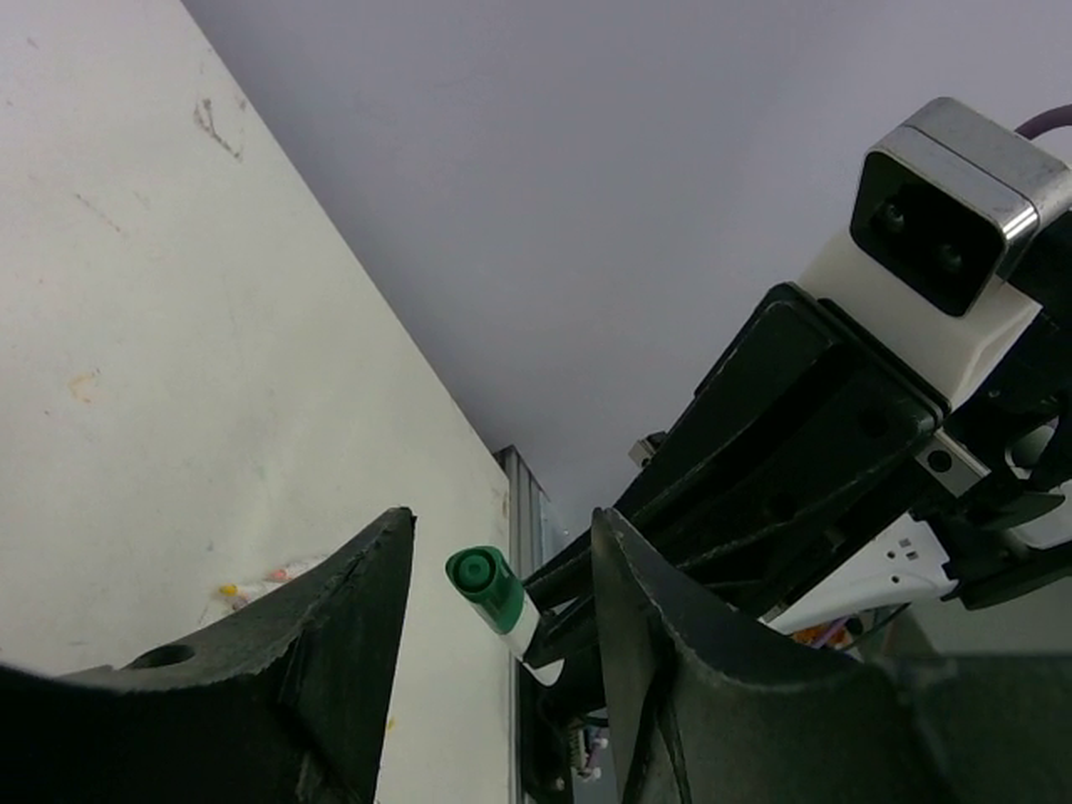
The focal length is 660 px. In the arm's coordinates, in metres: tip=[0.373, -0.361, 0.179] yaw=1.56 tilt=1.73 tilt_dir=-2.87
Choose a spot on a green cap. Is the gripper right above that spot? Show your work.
Green cap: at (478, 570)
Going straight down, the gripper lands: left of the picture
Error right in the picture ~ 0.002 m
Error up in the picture ~ -0.011 m
Picture right, in the arm's axes = (cos(yaw), sin(yaw)) = (cos(1.56), sin(1.56)) = (0.011, 1.000)
Picture up, in the arm's axes = (-sin(yaw), cos(yaw)) = (-1.000, 0.011)
Move = error right * picture right + error up * picture up = 0.002 * (0.011, 1.000) + (-0.011) * (-1.000, 0.011) = (0.011, 0.002) m
New position = tip + move = (0.373, -0.361) + (0.011, 0.002) = (0.384, -0.359) m
Length of the move = sqrt(0.011**2 + 0.002**2) = 0.011 m
Lined up (within 0.02 m)? 0.011 < 0.02, so yes
